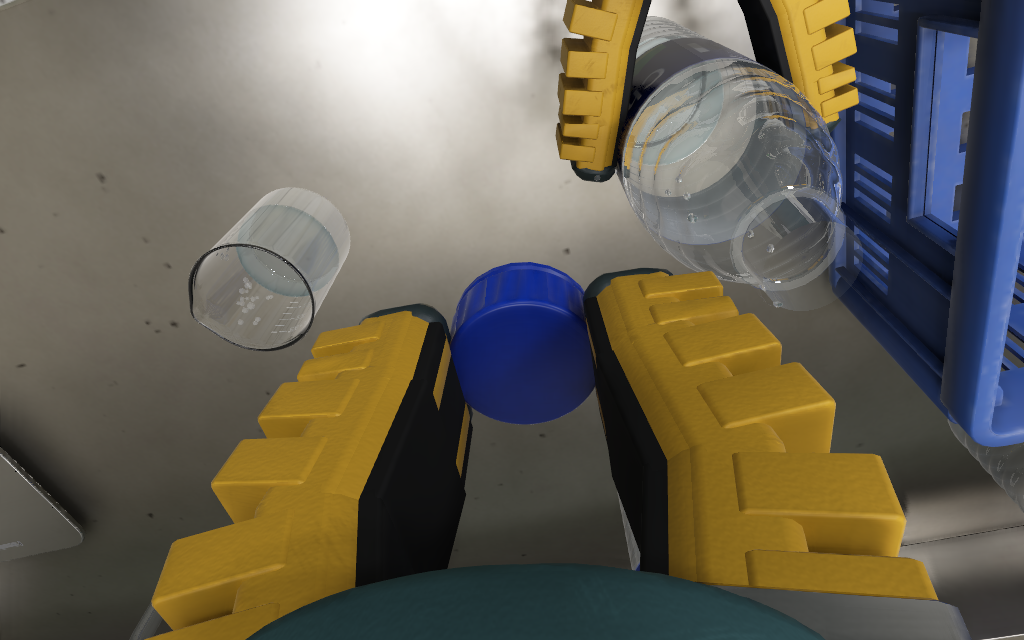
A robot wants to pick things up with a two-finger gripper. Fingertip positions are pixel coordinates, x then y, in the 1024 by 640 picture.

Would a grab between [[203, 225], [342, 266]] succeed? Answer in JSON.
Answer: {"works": true}

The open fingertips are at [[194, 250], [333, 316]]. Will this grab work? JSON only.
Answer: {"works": true}

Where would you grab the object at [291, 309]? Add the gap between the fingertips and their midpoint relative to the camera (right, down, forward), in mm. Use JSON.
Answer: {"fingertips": [[201, 231], [333, 317]], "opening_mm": 90, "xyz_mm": [-148, -27, 368]}

